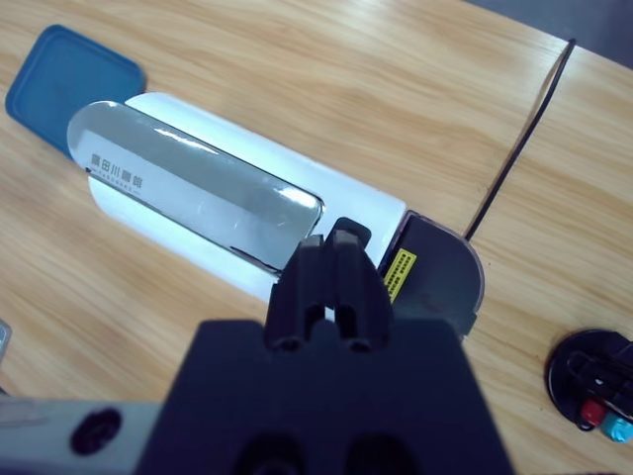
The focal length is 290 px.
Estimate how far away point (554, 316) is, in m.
0.34
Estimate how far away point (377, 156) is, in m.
0.38
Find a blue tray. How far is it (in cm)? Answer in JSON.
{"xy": [64, 74], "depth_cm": 45.2}
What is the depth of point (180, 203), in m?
0.17
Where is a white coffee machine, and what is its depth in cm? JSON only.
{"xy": [237, 228], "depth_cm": 16.2}
